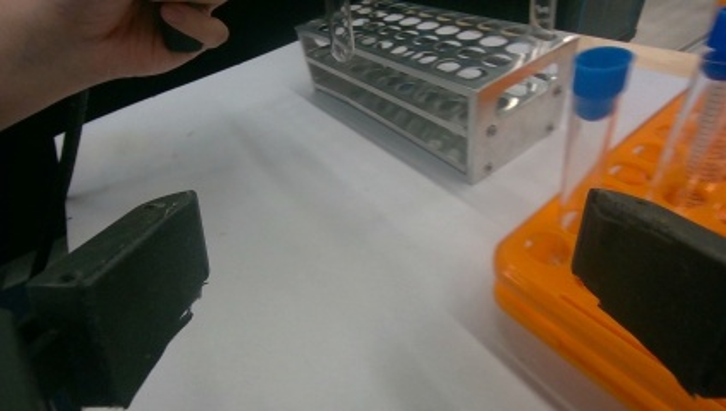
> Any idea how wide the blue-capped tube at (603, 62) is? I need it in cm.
1.5 cm
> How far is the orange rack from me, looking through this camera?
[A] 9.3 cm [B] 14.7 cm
[B]
